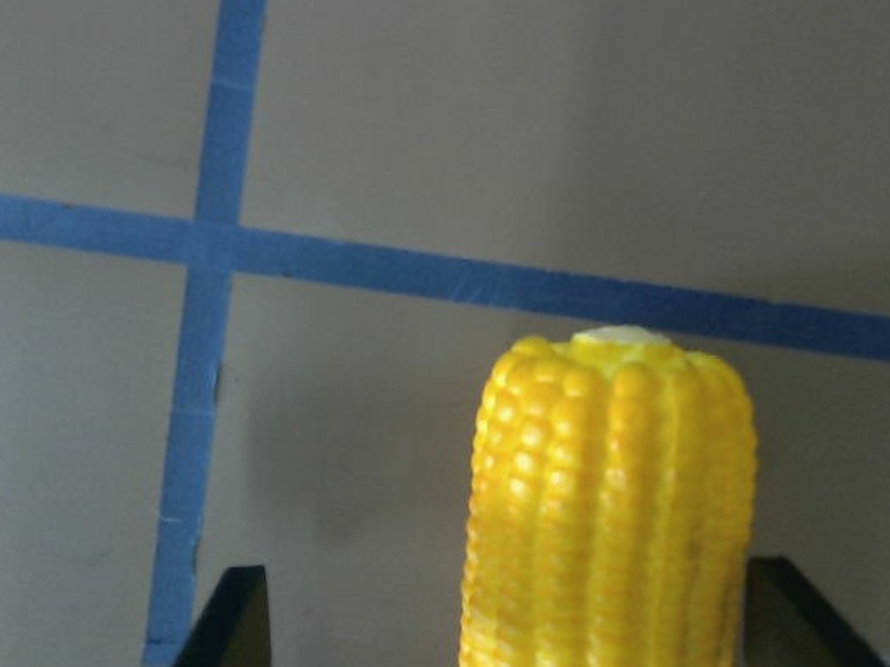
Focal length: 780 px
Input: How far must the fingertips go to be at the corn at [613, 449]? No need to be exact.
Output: Something like 2 in.
